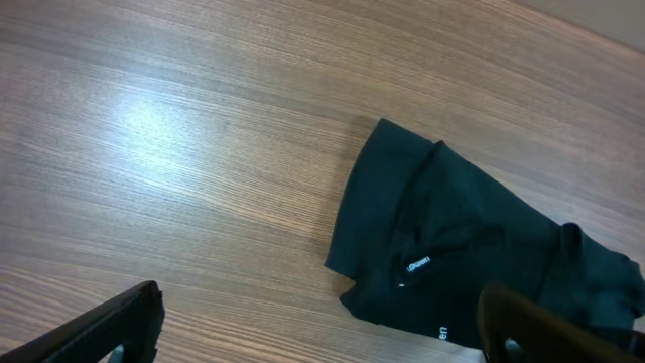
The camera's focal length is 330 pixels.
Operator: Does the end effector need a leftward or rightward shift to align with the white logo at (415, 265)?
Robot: right
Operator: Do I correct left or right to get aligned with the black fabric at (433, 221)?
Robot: right
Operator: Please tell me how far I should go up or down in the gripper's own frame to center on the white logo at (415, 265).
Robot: 7.0 inches down
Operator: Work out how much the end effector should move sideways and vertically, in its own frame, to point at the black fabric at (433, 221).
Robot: 5.0 inches to the right / 5.2 inches down
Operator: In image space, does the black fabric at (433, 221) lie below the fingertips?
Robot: no
